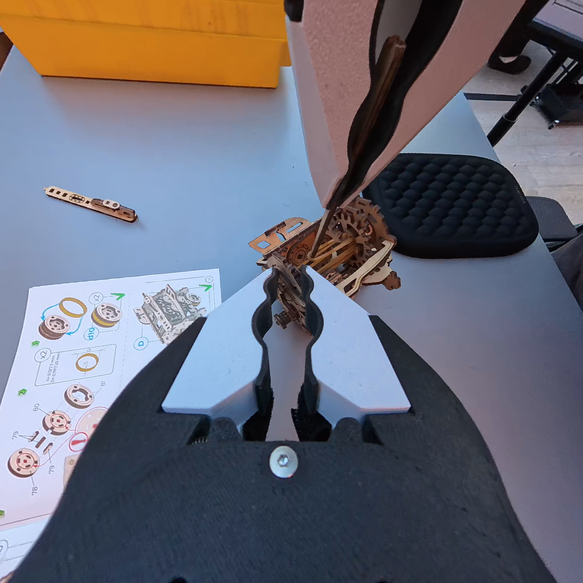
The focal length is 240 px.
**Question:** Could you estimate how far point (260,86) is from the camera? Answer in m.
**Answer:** Close to 0.306 metres.

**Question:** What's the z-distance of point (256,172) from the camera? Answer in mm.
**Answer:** Depth: 260 millimetres.

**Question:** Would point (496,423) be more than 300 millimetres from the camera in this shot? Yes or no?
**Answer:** No.

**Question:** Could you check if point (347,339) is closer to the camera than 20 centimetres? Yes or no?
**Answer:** Yes.

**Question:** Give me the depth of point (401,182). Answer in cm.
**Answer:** Somewhere near 25.4 centimetres.

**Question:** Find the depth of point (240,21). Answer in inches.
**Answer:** Approximately 9.6 inches.

